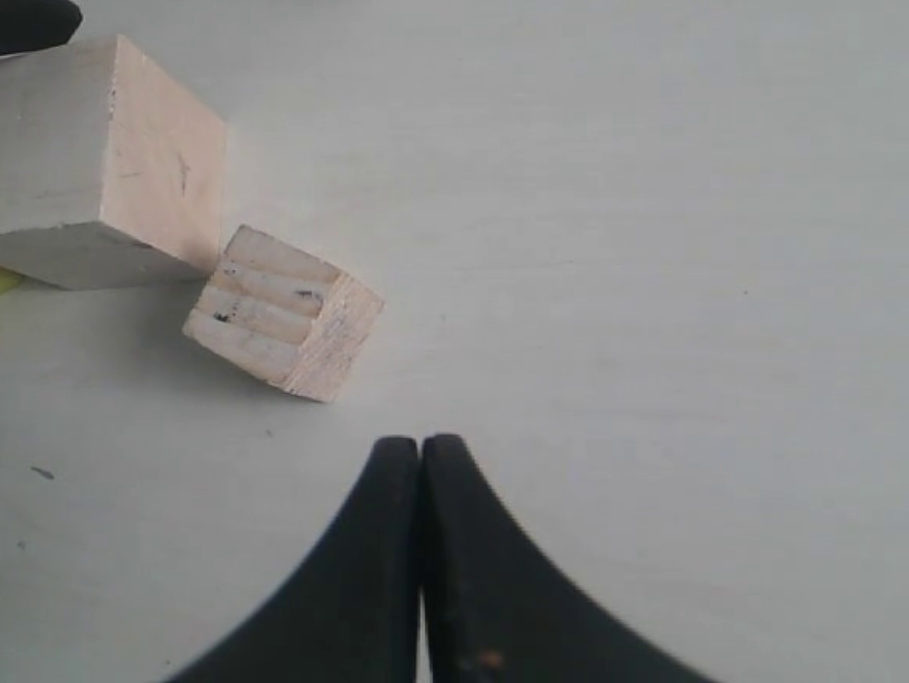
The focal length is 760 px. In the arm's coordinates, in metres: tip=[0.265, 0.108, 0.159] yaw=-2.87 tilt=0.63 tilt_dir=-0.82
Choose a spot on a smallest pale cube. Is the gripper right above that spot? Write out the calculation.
Smallest pale cube: at (283, 314)
Going straight down, the gripper lands at: (557, 462)
Error right in the image ≈ -0.095 m
Error up in the image ≈ 0.053 m
Image right, in the arm's axes = (cos(yaw), sin(yaw)) = (cos(-2.87), sin(-2.87)) = (-0.963, -0.268)
Image up, in the arm's axes = (-sin(yaw), cos(yaw)) = (0.268, -0.963)
Move = error right · image right + error up · image up = -0.095 · (-0.963, -0.268) + 0.053 · (0.268, -0.963) = (0.106, -0.026) m
Target = tip + move = (0.265, 0.108) + (0.106, -0.026) = (0.371, 0.082) m
Distance to move = √(0.106² + (-0.026)²) = 0.109 m
Lined up (within 0.02 m)? 0.109 ≥ 0.02, so no
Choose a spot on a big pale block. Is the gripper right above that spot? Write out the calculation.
Big pale block: at (82, 185)
Going straight down, the gripper lands at: (557, 462)
Error right in the image ≈ -0.166 m
Error up in the image ≈ 0.099 m
Image right, in the arm's axes = (cos(yaw), sin(yaw)) = (cos(-2.87), sin(-2.87)) = (-0.963, -0.268)
Image up, in the arm's axes = (-sin(yaw), cos(yaw)) = (0.268, -0.963)
Move = error right · image right + error up · image up = -0.166 · (-0.963, -0.268) + 0.099 · (0.268, -0.963) = (0.186, -0.051) m
Target = tip + move = (0.265, 0.108) + (0.186, -0.051) = (0.451, 0.057) m
Distance to move = √(0.186² + (-0.051)²) = 0.193 m
Lined up (within 0.02 m)? 0.193 ≥ 0.02, so no
